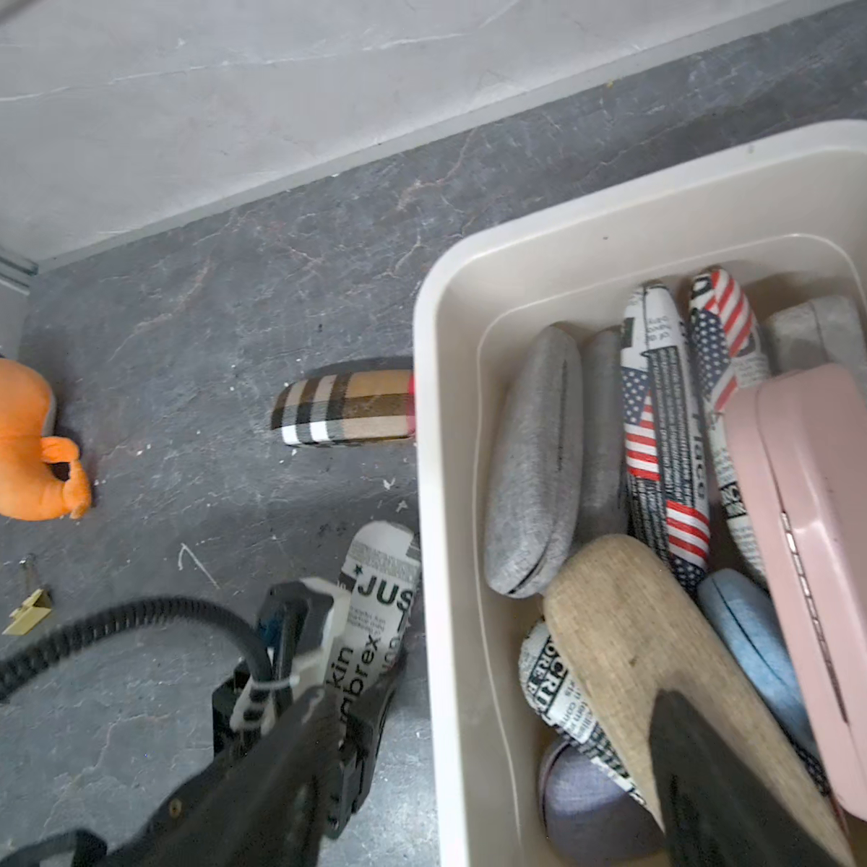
Is the gripper going to be short of the flag-print case at pixel column 666, row 474 even after moving 30 cm in the direction it points?
[A] Yes
[B] No
[B] No
Quick one: fingertip distance to the pink case at pixel column 859, row 624?
[A] 26.9 cm
[B] 14.7 cm
[B] 14.7 cm
am i left of the flag-print case at pixel column 666, row 474
[A] No
[B] Yes
[B] Yes
